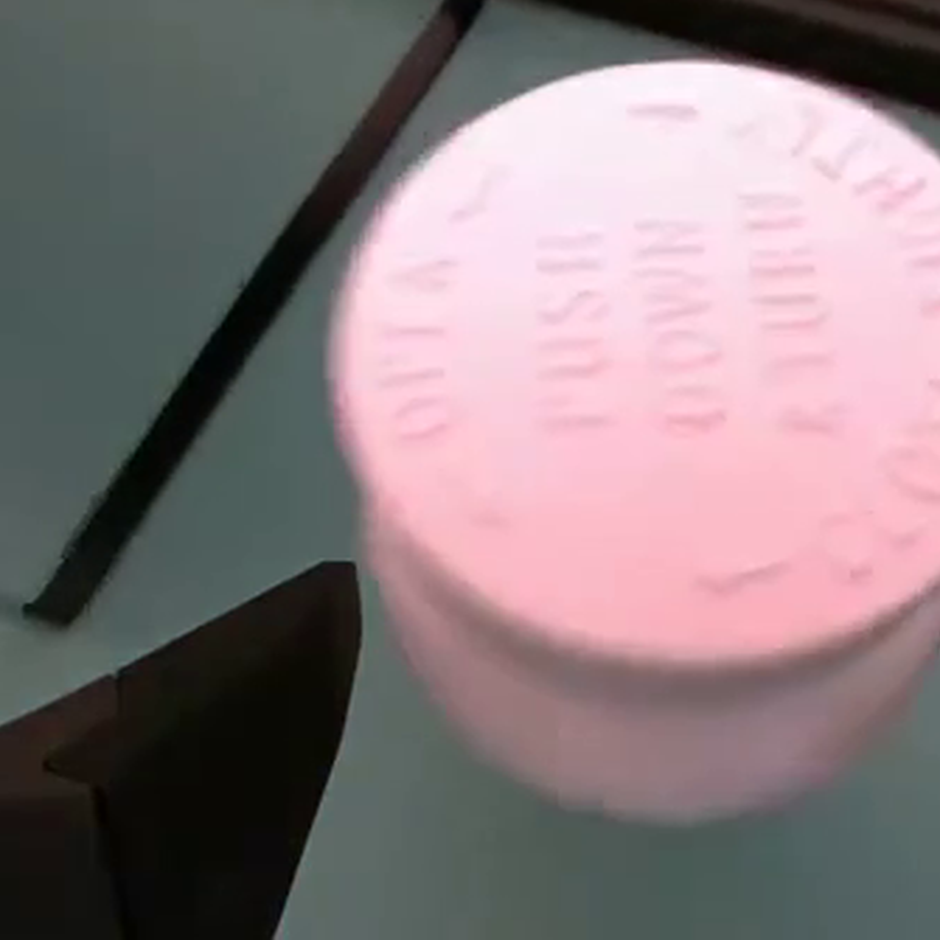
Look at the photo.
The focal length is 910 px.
Q: Which one, up or down in the camera frame, makes the tool point straight at the white cap at (x=686, y=436)?
A: Up.
Q: Give the depth of the white cap at (x=686, y=436) relative to the camera. Give it in centimeters. Roughly is fine.
A: 7 centimetres.
